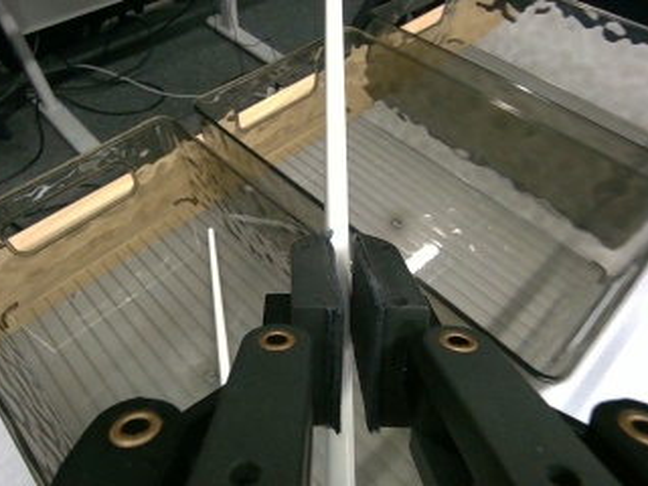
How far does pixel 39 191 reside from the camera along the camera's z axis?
24.2 cm

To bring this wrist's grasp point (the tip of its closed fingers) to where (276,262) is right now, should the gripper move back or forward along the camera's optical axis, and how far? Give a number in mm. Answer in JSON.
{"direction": "forward", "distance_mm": 174}

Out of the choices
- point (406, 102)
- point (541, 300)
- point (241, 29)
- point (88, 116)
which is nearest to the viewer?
point (541, 300)

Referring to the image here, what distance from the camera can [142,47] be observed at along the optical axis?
1.63 meters

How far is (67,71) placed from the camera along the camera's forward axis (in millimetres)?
1521

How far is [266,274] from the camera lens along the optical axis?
0.29 meters

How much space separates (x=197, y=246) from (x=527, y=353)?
0.22 metres

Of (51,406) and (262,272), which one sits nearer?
(51,406)

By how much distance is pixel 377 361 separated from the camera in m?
0.08

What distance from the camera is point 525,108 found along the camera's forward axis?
0.31 metres

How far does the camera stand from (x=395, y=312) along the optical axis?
77 millimetres

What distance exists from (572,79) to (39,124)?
1.53m

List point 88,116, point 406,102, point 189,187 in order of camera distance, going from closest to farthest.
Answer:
point 189,187 < point 406,102 < point 88,116

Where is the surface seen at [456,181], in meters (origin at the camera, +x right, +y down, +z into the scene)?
(0.105, -0.049, 0.355)

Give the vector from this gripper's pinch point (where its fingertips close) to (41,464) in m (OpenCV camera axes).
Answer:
(-0.107, 0.074, 0.041)

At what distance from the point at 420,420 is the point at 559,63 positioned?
0.45 meters

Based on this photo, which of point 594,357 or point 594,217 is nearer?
point 594,357

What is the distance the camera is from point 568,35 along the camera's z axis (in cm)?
40.7

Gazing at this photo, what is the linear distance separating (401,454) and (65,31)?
1887 millimetres

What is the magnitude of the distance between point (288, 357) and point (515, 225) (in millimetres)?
304

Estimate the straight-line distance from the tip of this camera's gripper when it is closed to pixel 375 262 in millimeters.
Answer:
23

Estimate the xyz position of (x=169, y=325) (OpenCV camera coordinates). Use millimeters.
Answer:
(-96, 51, 268)

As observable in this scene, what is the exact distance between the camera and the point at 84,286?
0.921 ft

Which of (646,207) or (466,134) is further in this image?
(466,134)

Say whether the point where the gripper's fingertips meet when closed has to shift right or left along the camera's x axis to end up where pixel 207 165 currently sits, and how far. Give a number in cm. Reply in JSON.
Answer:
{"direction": "left", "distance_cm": 8.0}

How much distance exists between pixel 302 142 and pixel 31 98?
1.52m

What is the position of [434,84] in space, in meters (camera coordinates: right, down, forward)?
(0.081, -0.118, 0.330)
